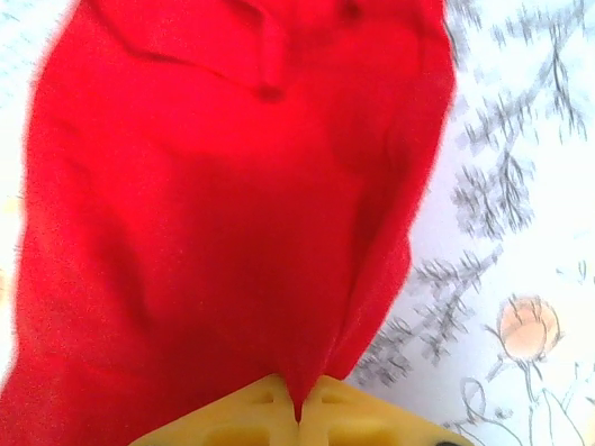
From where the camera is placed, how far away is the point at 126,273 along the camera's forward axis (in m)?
0.155

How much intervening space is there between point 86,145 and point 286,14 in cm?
9.4

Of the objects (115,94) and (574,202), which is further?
(115,94)

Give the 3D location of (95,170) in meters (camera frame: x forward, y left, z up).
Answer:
(0.169, 0.079, 0.021)

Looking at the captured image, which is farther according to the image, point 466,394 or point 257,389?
point 466,394

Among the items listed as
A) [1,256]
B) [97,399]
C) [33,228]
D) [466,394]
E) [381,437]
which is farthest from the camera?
[1,256]

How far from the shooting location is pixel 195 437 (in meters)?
0.066

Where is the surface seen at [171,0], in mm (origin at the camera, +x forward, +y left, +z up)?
(181, 52, 92)

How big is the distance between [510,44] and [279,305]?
116 millimetres

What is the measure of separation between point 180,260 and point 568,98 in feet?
0.448

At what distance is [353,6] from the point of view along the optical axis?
161mm

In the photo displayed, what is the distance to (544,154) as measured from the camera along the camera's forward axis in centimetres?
13.6

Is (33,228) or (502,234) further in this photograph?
(33,228)

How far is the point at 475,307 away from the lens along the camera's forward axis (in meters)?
0.131

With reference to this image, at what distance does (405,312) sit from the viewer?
0.137 meters

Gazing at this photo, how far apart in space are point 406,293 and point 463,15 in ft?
0.331

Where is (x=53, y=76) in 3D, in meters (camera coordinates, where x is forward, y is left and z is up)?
(0.188, 0.105, 0.063)

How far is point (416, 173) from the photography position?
138 mm

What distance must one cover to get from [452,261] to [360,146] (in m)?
0.047

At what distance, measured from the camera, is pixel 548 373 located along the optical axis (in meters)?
0.121

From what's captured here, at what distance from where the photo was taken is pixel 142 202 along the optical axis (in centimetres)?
16.1

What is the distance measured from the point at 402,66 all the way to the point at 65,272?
0.141m

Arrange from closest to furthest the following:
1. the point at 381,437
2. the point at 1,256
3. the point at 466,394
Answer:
1. the point at 381,437
2. the point at 466,394
3. the point at 1,256
